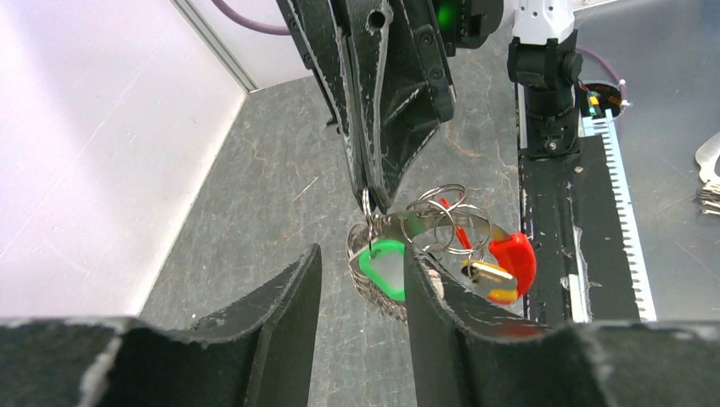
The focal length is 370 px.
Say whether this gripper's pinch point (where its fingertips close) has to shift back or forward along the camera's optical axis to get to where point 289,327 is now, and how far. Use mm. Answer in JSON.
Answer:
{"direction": "back", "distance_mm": 66}

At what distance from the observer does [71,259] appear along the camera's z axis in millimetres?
652

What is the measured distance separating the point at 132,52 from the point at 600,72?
90.8 centimetres

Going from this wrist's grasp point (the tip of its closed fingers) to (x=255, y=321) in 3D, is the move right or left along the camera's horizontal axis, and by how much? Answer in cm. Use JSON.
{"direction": "left", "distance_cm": 2.1}

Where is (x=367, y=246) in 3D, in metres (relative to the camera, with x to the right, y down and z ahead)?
(0.001, 0.017, 0.152)

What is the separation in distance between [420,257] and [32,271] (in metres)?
0.75

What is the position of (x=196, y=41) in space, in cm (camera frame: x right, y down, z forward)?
(-43.3, -41.9, 93.0)

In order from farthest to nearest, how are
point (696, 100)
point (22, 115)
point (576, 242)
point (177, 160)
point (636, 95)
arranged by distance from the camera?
point (177, 160) > point (22, 115) > point (636, 95) > point (696, 100) > point (576, 242)

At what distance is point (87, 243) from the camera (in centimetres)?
67.6

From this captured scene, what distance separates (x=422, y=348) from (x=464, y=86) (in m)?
0.69

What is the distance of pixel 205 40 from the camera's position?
3.107 feet

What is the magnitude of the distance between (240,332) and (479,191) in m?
0.54

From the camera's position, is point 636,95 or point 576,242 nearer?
point 576,242

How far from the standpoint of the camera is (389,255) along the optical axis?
15.1 cm

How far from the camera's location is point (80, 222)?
0.67 meters

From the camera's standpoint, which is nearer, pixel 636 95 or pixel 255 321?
pixel 255 321

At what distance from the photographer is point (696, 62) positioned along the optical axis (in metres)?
0.54

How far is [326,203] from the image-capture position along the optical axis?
67.8cm

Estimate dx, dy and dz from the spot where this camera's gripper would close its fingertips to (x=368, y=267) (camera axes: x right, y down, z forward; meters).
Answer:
(0.003, 0.008, 0.004)

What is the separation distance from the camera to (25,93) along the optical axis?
609mm

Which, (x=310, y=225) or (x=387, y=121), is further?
(x=310, y=225)

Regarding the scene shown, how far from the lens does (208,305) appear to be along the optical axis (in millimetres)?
657

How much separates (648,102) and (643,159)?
108mm

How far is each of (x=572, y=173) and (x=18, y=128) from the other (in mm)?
872

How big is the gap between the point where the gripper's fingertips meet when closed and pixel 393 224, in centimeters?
1.7

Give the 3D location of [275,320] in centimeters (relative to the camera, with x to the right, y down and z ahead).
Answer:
(-1.9, 2.4, 7.7)

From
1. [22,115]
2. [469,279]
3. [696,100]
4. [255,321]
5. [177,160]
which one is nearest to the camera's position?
[255,321]
